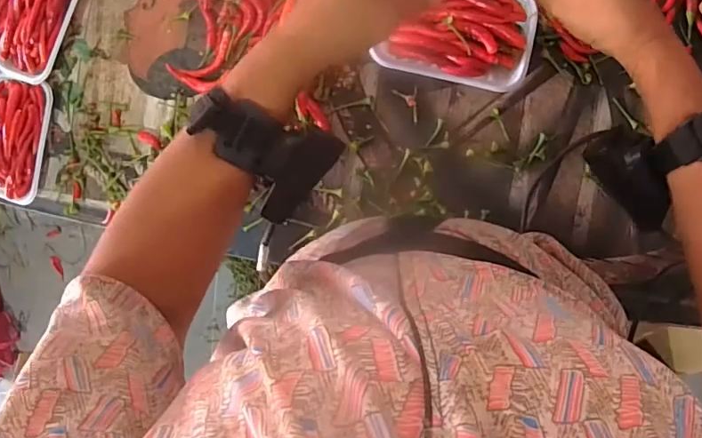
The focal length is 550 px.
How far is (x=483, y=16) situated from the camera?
0.41 m

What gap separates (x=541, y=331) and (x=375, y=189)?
27.0cm

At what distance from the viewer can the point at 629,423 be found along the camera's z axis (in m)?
0.17

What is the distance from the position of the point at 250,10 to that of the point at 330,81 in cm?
9.7

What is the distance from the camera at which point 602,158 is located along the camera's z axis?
1.066ft

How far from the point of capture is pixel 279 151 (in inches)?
13.47

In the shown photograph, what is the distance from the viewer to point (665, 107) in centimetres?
28.1

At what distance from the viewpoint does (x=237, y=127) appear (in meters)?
0.31

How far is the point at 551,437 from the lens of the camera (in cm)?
17.0

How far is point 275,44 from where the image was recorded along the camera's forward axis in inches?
12.36

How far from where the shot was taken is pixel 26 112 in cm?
48.8

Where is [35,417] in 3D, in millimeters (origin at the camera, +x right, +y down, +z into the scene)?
(-139, 86, 199)

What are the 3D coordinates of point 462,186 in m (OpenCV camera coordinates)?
(0.096, -0.028, 0.464)

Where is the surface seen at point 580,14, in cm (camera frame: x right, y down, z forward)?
(13.9, -12.5, 29.7)
